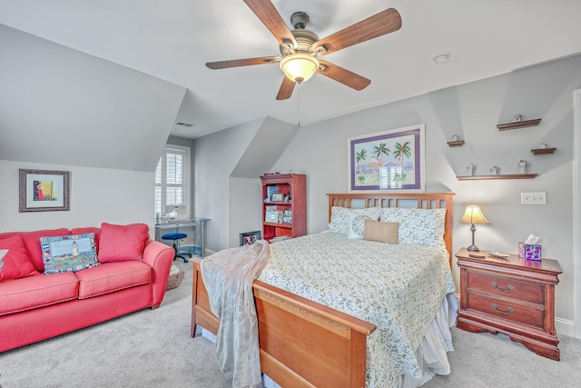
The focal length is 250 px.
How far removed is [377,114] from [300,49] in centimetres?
231

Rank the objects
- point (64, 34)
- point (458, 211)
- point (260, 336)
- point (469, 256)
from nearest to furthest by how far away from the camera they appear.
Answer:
point (260, 336), point (64, 34), point (469, 256), point (458, 211)

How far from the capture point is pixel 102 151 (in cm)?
355

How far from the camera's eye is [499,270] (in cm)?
231

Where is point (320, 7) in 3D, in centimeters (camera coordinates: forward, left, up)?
(171, -21, 127)

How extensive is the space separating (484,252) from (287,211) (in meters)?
2.91

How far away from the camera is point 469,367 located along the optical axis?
1942 millimetres

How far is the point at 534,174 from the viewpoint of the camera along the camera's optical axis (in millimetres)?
2486

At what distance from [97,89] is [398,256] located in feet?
11.9

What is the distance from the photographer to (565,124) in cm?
239

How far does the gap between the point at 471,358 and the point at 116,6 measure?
3781 millimetres

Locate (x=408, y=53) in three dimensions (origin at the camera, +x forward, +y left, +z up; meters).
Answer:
(2.28, -1.08, 1.28)

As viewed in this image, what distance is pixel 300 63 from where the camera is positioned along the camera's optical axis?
168cm

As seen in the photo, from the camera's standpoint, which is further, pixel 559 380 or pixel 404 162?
pixel 404 162

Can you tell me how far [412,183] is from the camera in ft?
10.9

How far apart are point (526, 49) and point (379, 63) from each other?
1238 millimetres

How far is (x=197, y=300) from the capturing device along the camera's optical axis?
2.37 metres

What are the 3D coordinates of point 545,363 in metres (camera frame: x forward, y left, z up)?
(2.00, -2.04, -1.35)

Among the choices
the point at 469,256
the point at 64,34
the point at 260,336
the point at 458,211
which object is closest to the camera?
the point at 260,336

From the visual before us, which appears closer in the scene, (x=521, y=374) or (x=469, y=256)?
(x=521, y=374)

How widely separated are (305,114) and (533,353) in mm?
3764

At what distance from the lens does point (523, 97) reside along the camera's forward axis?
8.47 feet
